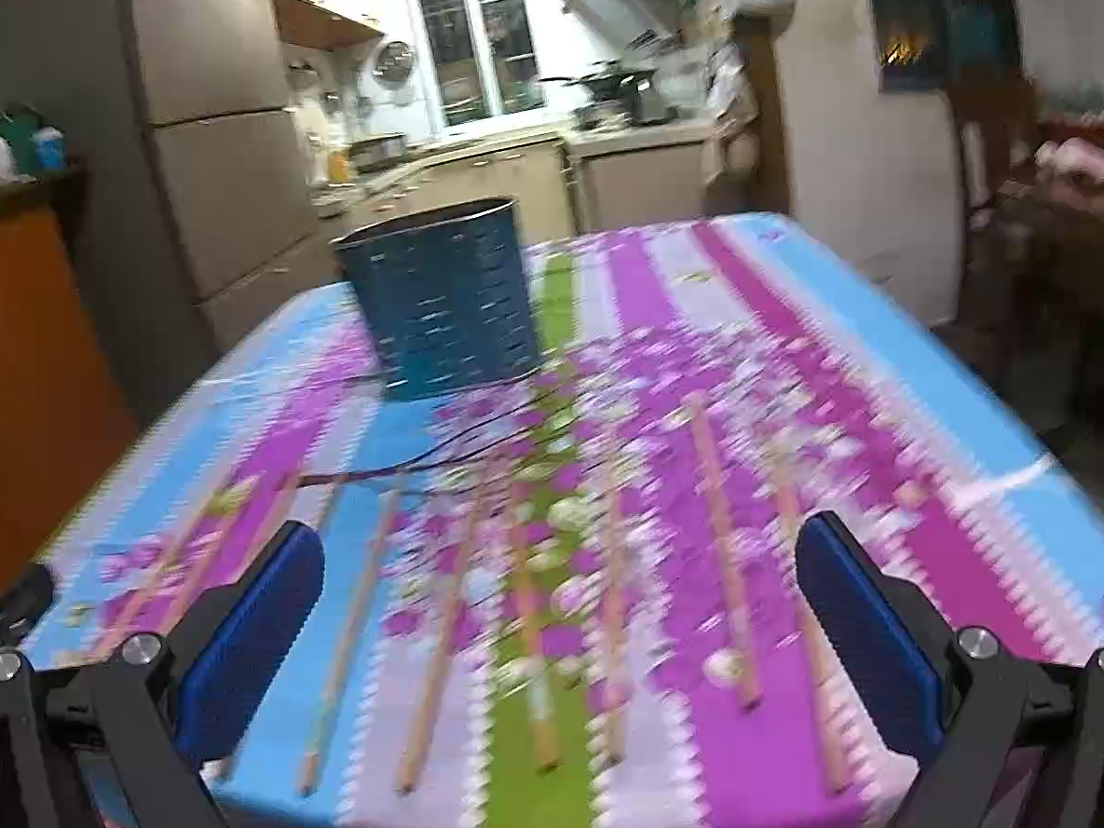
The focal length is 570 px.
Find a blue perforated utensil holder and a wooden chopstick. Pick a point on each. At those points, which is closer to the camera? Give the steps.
Blue perforated utensil holder: at (435, 279), depth ≈ 42.9 cm
Wooden chopstick: at (538, 696), depth ≈ 21.1 cm
Compare the depths: 21.1 < 42.9
Closer to the camera: wooden chopstick
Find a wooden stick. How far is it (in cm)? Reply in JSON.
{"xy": [735, 599], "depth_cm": 24.0}
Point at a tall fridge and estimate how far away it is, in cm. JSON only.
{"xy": [135, 27], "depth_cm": 67.7}
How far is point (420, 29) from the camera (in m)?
3.18
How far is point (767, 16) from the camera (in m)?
1.30
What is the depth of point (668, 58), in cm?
234.6
